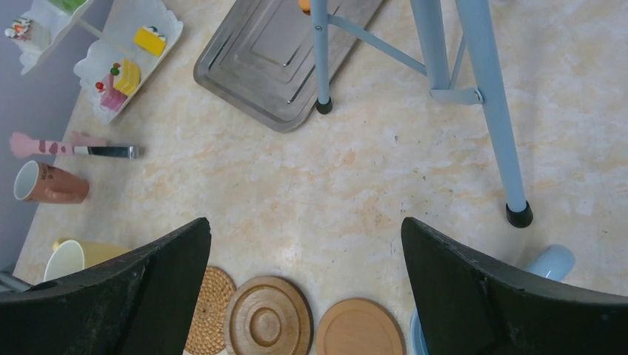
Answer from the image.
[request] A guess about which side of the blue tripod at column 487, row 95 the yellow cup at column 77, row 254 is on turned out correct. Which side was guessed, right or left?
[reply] left
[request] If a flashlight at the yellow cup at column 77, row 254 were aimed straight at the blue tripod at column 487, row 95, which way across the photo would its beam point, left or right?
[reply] right
